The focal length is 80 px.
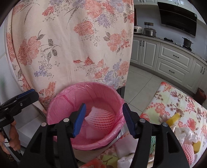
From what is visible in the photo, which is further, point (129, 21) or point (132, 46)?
point (132, 46)

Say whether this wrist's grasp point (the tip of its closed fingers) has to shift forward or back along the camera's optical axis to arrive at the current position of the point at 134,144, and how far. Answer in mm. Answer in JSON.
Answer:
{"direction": "forward", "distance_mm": 43}

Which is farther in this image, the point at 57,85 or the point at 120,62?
the point at 120,62

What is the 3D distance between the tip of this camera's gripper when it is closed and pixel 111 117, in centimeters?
17.8

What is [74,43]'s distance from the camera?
0.276 meters

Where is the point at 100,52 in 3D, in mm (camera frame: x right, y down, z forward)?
(-16, -162, 366)

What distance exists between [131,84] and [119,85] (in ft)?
2.588

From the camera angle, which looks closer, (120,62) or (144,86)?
(120,62)

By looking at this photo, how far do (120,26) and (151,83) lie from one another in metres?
1.261

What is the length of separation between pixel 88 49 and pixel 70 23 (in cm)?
14.5

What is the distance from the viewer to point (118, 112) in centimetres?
18.7

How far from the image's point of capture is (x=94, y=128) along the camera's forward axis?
262 mm

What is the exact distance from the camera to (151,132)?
0.177 feet

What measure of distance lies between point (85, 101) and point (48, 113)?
178 mm

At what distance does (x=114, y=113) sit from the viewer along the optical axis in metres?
0.297

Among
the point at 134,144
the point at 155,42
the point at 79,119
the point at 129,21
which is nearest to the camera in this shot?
the point at 79,119

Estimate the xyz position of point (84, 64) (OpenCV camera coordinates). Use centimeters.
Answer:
(-9.1, -9.6, 35.0)

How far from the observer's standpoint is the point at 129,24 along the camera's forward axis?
395 millimetres

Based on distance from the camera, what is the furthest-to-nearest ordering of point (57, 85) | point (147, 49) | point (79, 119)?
point (147, 49) > point (57, 85) > point (79, 119)

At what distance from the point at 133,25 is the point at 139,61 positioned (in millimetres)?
1375

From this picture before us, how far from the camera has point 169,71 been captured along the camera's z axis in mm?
1164

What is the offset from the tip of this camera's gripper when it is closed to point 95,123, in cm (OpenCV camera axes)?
(-3.2, 10.1, 13.5)

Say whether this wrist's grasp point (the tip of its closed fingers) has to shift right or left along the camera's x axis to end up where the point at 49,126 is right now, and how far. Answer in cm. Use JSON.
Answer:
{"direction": "left", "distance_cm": 6.2}

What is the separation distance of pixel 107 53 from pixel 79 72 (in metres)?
0.186

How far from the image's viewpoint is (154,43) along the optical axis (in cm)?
115.1

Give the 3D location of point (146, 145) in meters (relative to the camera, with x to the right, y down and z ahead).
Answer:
(0.033, 0.046, 0.041)

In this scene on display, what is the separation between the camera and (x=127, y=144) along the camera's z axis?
0.177 m
